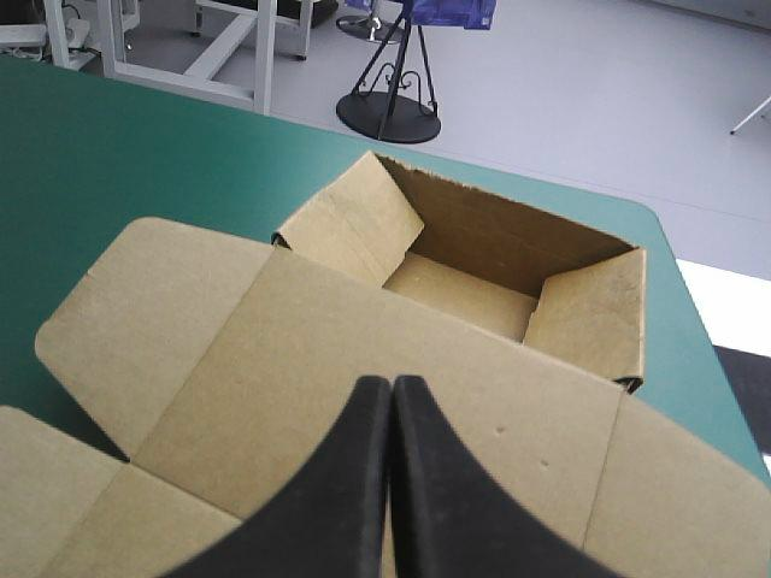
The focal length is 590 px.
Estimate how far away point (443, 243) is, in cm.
65.4
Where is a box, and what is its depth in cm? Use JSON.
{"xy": [552, 283], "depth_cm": 62.5}
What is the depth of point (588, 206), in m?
0.807
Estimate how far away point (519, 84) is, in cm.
358.8
